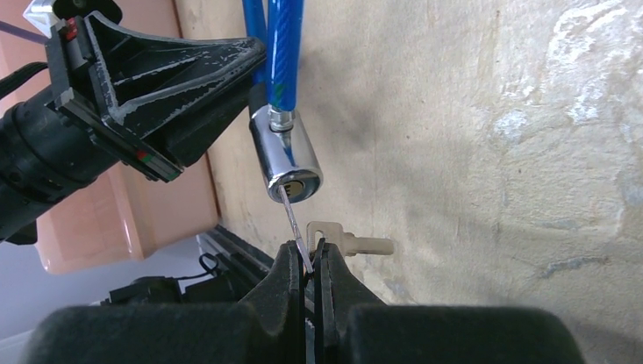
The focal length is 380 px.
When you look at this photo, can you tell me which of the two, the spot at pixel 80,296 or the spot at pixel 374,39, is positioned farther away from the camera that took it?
I'd go with the spot at pixel 80,296.

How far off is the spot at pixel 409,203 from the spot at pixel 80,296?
Somewhere around 71.2 cm.

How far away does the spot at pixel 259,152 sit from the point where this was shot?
It's roughly 16.9 cm from the lens.

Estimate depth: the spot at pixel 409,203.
16.7 cm.

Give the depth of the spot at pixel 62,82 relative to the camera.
About 18.9 cm from the camera.

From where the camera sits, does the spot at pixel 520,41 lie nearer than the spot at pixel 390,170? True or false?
True

